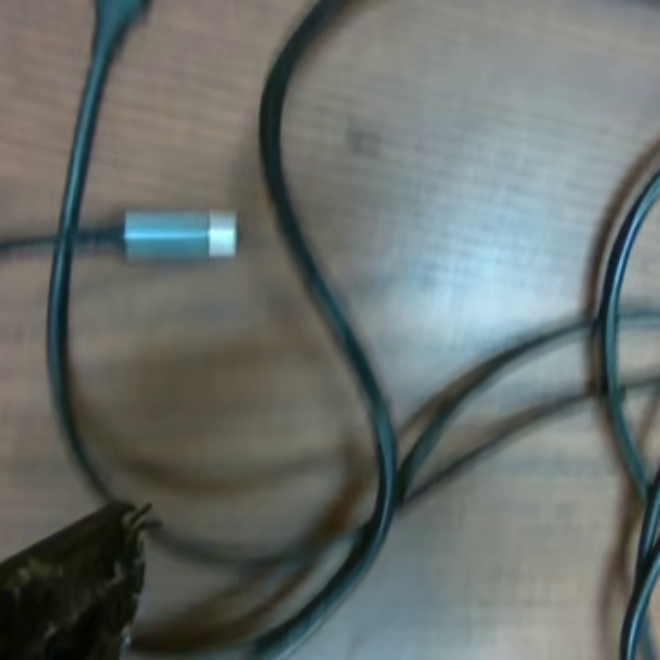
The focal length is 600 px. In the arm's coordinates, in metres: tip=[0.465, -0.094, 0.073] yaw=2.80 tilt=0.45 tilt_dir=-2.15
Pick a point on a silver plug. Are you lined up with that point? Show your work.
Silver plug: at (167, 235)
Where the gripper would land: (384, 445)
Gap right in the picture ≈ -0.060 m
Gap up in the picture ≈ 0.058 m
Picture right, in the arm's axes = (cos(yaw), sin(yaw)) = (cos(2.80), sin(2.80)) = (-0.942, 0.335)
Picture up, in the arm's axes = (-sin(yaw), cos(yaw)) = (-0.335, -0.942)
Move = gap right * picture right + gap up * picture up = -0.060 * (-0.942, 0.335) + 0.058 * (-0.335, -0.942) = (0.037, -0.075) m
Goal = tip + move = (0.465, -0.094) + (0.037, -0.075) = (0.502, -0.169) m
Length of the move = sqrt(0.037^2 + (-0.075)^2) = 0.084 m
Lined up (within 0.02 m)? 0.084 >= 0.02, so no
